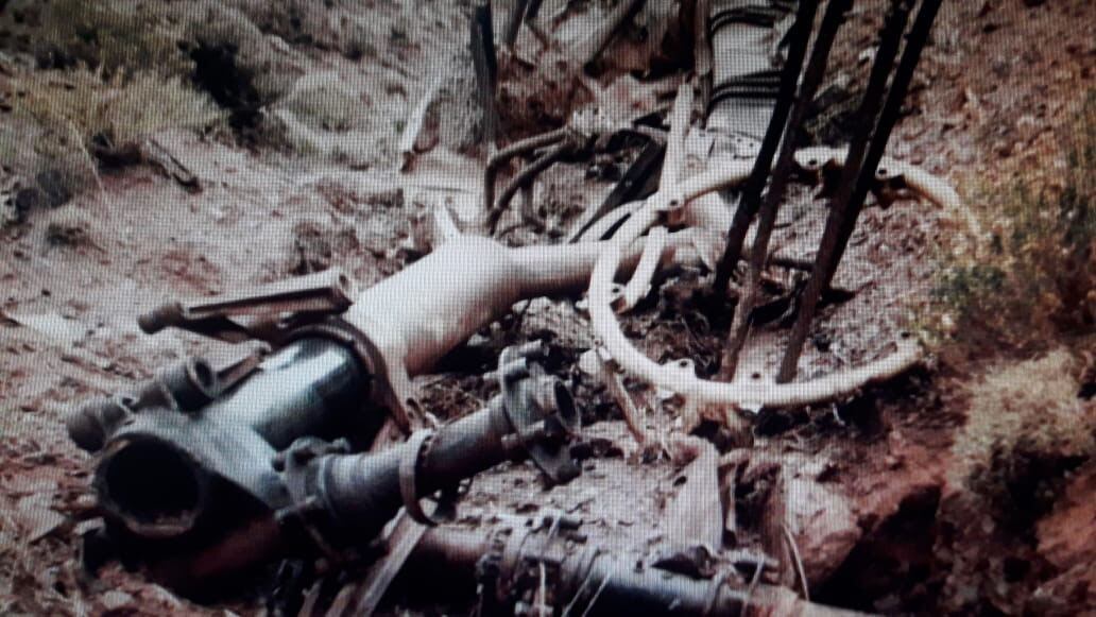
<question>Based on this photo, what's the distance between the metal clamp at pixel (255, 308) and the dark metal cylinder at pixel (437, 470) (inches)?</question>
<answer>around 15.8 inches</answer>
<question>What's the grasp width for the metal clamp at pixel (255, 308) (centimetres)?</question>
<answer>around 7.1 centimetres</answer>
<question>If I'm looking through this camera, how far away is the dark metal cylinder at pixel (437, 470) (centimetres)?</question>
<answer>around 129.7 centimetres</answer>
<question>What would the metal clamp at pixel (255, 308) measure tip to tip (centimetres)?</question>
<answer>around 29.7 centimetres</answer>
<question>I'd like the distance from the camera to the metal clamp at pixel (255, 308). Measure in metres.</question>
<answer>around 1.519 metres</answer>
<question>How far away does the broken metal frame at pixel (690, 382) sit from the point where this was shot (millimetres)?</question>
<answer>around 1420 millimetres</answer>
